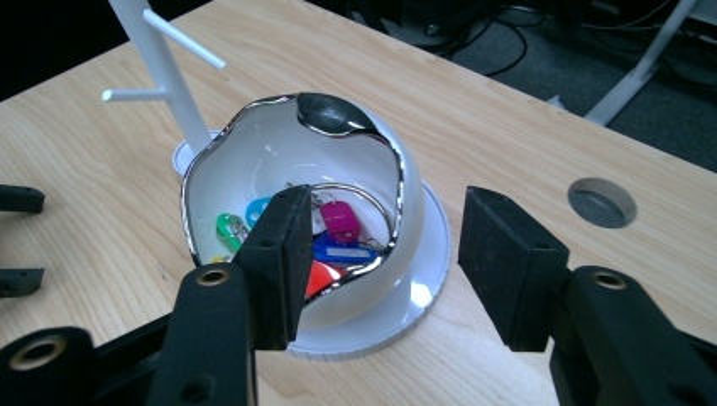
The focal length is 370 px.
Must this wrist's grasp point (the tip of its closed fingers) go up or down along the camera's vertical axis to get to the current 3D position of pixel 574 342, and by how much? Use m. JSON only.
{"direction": "down", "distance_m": 0.020}

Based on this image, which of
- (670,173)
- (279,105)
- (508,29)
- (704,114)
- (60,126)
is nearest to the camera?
(279,105)

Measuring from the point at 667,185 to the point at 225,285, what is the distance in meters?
0.354

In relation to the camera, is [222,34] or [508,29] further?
[508,29]

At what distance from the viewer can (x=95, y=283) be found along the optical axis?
0.887 feet

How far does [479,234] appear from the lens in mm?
95

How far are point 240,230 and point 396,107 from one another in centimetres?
20.6

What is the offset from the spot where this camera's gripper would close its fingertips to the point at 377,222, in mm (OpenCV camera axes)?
(5, 7, 132)

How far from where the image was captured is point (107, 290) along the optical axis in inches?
10.49

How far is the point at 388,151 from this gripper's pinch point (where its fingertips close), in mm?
88

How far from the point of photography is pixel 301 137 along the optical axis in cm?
24.2

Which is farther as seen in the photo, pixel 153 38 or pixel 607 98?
pixel 607 98

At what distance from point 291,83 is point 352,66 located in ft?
0.230

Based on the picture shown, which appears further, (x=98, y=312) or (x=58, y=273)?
(x=58, y=273)

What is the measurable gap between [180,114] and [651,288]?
0.355 meters

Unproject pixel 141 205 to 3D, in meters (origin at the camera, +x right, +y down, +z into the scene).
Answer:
(-0.184, 0.002, 0.311)

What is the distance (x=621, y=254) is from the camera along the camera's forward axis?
0.259 metres

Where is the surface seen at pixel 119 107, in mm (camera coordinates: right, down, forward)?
(-256, -102, 391)

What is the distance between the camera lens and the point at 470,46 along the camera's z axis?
1520 mm

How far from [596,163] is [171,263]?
13.87 inches

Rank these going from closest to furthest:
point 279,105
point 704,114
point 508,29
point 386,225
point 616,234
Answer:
point 279,105 < point 386,225 < point 616,234 < point 704,114 < point 508,29

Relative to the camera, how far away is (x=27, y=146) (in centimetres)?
36.4

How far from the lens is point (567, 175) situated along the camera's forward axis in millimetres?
303

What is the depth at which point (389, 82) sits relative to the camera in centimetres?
38.8

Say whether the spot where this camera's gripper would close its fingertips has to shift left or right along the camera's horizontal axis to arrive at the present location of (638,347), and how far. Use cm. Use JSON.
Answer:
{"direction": "right", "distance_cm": 3.2}

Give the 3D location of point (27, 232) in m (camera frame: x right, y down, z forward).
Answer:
(-0.273, 0.025, 0.302)

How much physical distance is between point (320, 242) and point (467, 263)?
144 mm
